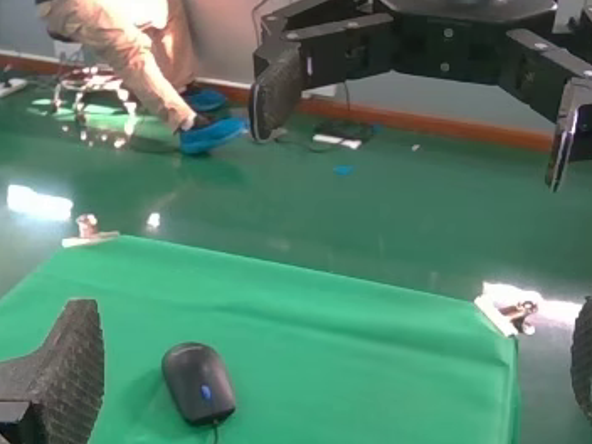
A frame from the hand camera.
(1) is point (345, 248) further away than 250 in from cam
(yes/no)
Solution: No
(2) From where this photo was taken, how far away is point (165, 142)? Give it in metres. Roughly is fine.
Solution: 3.22 m
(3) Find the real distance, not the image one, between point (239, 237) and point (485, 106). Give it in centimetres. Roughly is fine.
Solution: 147 cm
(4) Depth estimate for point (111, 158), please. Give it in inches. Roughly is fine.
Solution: 120 in
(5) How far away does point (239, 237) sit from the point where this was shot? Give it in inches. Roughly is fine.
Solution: 100 in
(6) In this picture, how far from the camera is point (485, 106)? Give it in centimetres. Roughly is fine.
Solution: 338 cm
